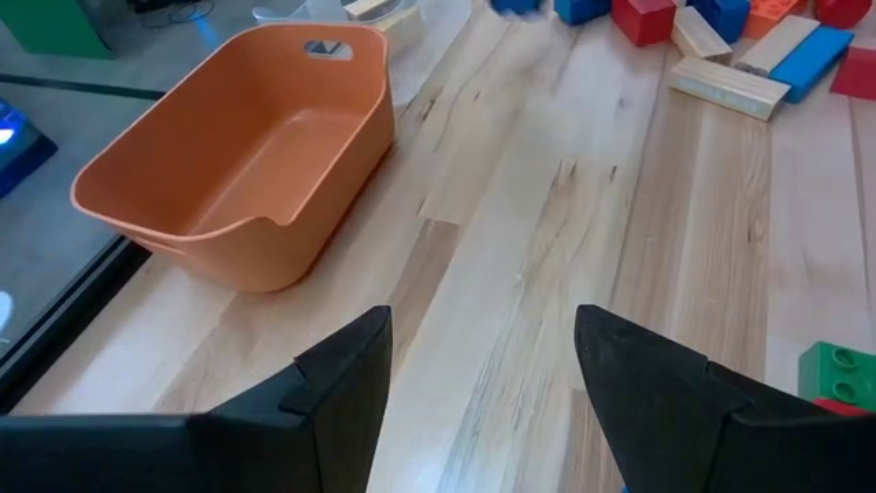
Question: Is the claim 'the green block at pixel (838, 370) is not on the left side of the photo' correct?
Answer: yes

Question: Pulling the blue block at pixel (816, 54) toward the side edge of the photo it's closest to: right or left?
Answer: right

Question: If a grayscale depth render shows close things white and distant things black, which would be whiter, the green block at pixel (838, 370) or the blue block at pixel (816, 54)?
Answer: the green block

